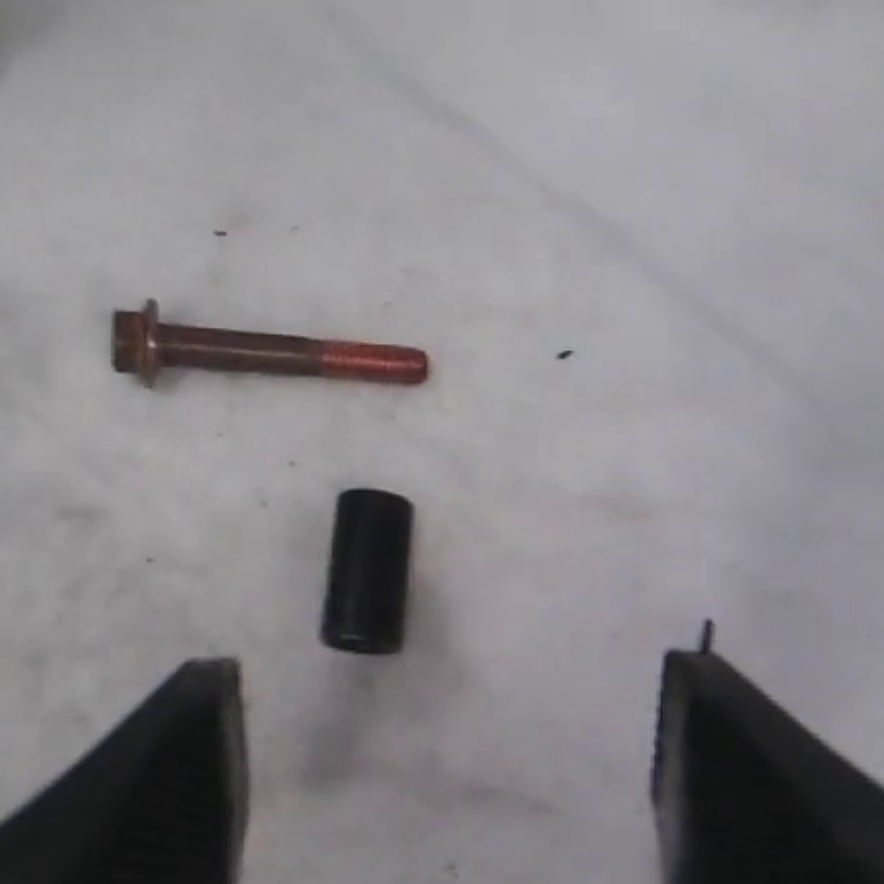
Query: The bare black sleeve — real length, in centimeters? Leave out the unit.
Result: 3.6
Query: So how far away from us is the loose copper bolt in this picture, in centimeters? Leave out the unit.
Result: 23.4
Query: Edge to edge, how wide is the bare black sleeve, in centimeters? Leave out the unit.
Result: 1.8
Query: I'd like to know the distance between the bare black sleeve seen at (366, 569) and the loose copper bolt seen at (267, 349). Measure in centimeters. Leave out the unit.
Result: 5.8
